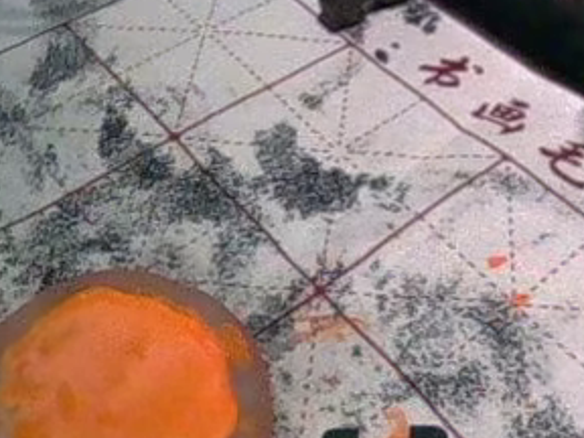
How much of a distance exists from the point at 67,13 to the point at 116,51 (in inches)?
1.62

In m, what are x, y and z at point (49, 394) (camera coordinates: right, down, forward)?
(-0.075, 0.055, 0.255)

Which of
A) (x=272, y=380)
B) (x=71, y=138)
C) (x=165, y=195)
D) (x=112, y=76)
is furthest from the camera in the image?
(x=112, y=76)

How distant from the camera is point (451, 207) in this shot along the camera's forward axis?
31.0cm

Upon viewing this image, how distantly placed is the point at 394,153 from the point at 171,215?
95 mm

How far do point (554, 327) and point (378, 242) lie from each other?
7.1 cm

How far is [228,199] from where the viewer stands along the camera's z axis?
320mm

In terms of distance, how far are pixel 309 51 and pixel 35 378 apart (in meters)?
0.194

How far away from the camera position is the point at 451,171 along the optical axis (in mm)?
322

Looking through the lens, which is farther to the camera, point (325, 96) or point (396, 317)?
point (325, 96)

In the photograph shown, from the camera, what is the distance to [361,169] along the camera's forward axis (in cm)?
32.8

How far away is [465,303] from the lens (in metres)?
0.284

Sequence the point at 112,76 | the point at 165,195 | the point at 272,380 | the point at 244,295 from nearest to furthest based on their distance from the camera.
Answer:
the point at 272,380
the point at 244,295
the point at 165,195
the point at 112,76

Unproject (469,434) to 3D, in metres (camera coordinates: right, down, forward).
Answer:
(0.057, 0.070, 0.256)

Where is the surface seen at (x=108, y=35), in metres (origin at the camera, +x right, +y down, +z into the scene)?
(-0.087, -0.088, 0.386)

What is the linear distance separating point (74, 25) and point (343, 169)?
160mm

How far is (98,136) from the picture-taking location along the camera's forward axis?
345 mm

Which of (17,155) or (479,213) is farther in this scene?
(17,155)

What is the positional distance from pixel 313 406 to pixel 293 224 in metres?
0.076

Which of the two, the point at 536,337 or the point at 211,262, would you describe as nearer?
the point at 536,337

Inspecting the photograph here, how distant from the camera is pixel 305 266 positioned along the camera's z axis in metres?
0.300

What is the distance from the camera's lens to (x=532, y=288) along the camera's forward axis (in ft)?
0.939

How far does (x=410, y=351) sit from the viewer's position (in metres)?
0.274
